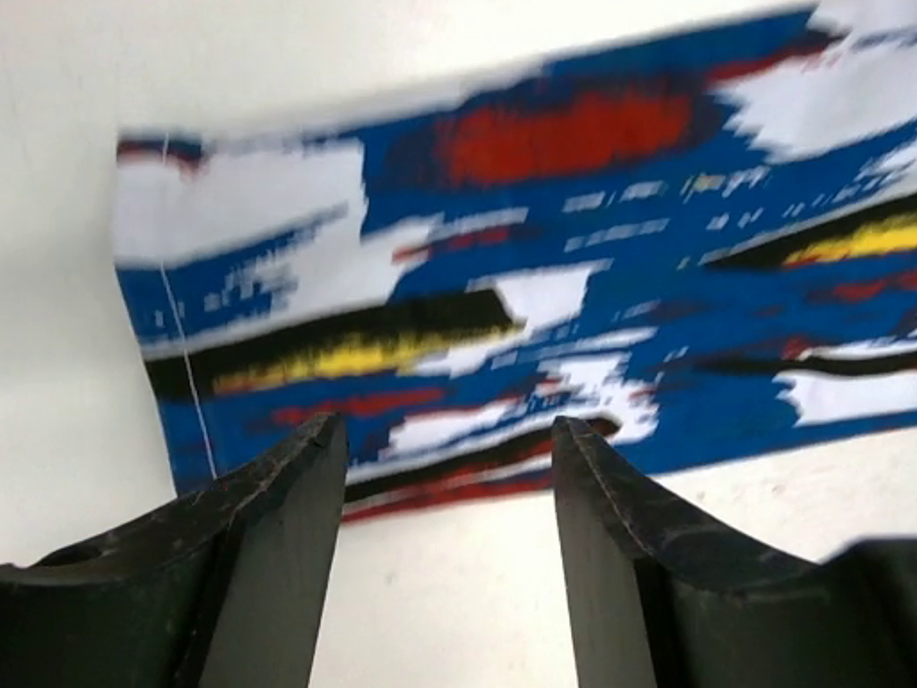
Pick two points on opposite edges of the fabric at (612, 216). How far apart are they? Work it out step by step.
Real size ≈ 16.8 cm
Edge pixels: (577, 56), (668, 472)
Size in the image = √((668 - 577)² + (472 - 56)²) = 426 px
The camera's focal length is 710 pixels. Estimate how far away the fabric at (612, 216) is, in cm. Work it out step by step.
Distance = focal length × real size / size in the image = 710 × 16.8 / 426 = 28.0 cm
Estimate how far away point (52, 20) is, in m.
0.228
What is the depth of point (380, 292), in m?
0.260
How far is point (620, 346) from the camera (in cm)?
27.5
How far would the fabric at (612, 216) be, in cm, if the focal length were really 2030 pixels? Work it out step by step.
Distance = focal length × real size / size in the image = 2030 × 16.8 / 426 = 80.1 cm
